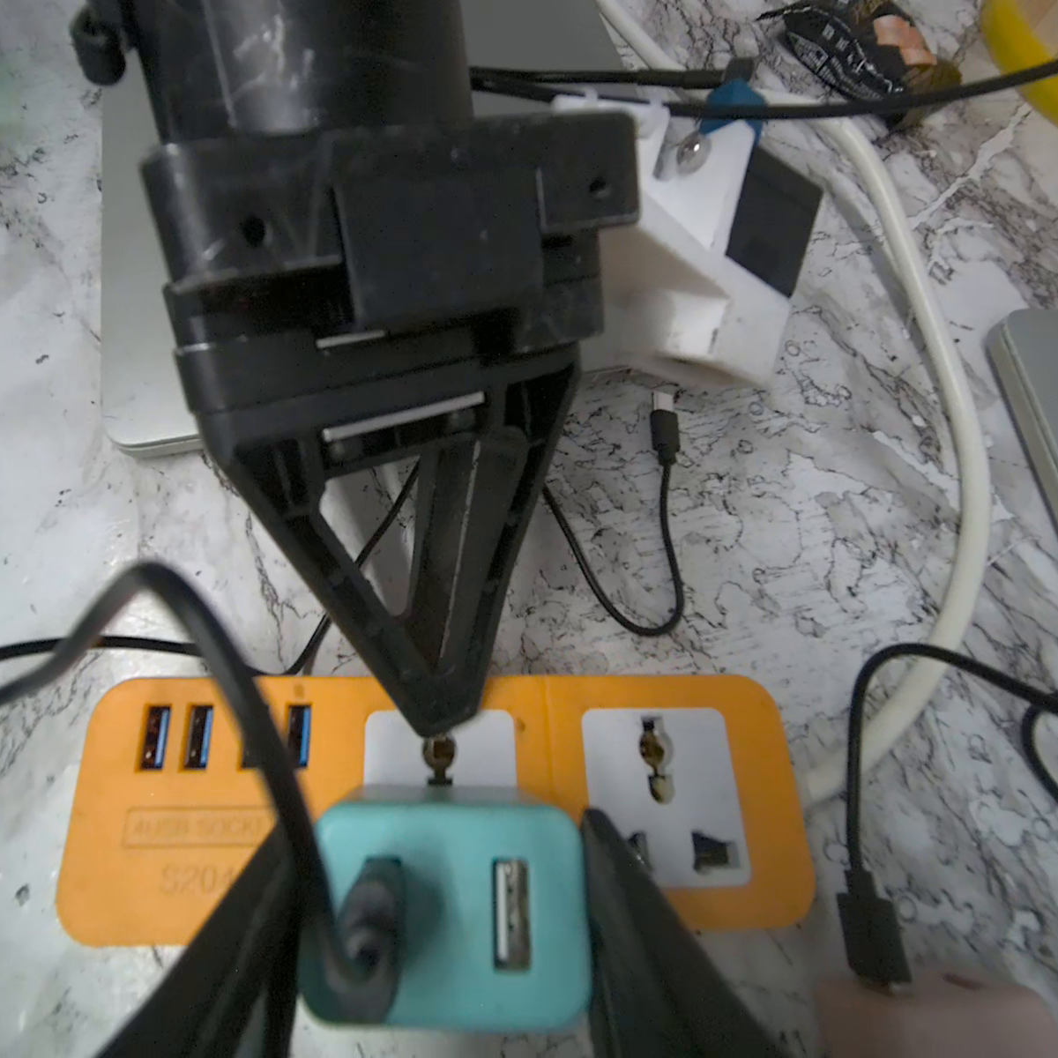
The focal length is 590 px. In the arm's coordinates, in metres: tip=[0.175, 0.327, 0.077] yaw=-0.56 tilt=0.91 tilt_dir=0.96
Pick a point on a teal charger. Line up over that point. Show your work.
Teal charger: pixel (444, 905)
Going straight down, the gripper lands at: (450, 854)
Offset right in the picture ≈ -0.002 m
Offset up in the picture ≈ -0.006 m
Picture right, in the arm's axes = (cos(yaw), sin(yaw)) = (cos(-0.56), sin(-0.56)) = (0.847, -0.531)
Picture up, in the arm's axes = (-sin(yaw), cos(yaw)) = (0.531, 0.847)
Move = offset right × picture right + offset up × picture up = -0.002 × (0.847, -0.531) + (-0.006) × (0.531, 0.847) = (-0.005, -0.004) m
Target = tip + move = (0.175, 0.327) + (-0.005, -0.004) = (0.170, 0.323) m
Length of the move = √((-0.005)² + (-0.004)²) = 0.006 m
Lined up already (within 0.02 m)? 0.006 < 0.02, so yes
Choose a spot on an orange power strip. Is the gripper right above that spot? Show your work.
Orange power strip: pixel (96, 826)
Going straight down, the gripper lands at: (450, 854)
Offset right in the picture ≈ -0.071 m
Offset up in the picture ≈ 0.003 m
Picture right, in the arm's axes = (cos(yaw), sin(yaw)) = (cos(-0.56), sin(-0.56)) = (0.847, -0.531)
Picture up, in the arm's axes = (-sin(yaw), cos(yaw)) = (0.531, 0.847)
Move = offset right × picture right + offset up × picture up = -0.071 × (0.847, -0.531) + 0.003 × (0.531, 0.847) = (-0.059, 0.040) m
Target = tip + move = (0.175, 0.327) + (-0.059, 0.040) = (0.116, 0.367) m
Length of the move = √((-0.059)² + 0.040²) = 0.071 m
Lined up (within 0.02 m)? 0.071 ≥ 0.02, so no
